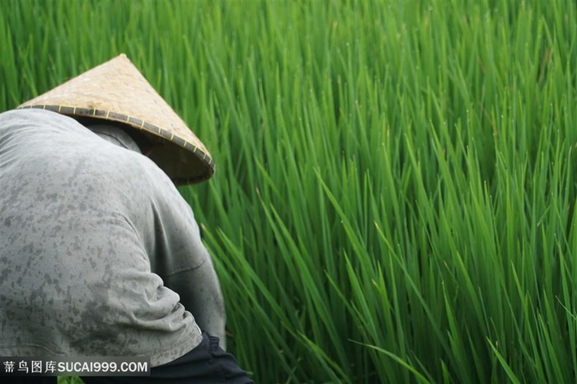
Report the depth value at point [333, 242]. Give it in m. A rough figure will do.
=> 2.81m
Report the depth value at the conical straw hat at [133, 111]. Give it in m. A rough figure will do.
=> 2.44m
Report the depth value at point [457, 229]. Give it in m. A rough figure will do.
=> 2.58m
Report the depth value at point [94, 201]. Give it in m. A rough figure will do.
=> 2.12m
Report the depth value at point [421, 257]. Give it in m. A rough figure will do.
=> 2.66m
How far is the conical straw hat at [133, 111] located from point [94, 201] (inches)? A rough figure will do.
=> 14in
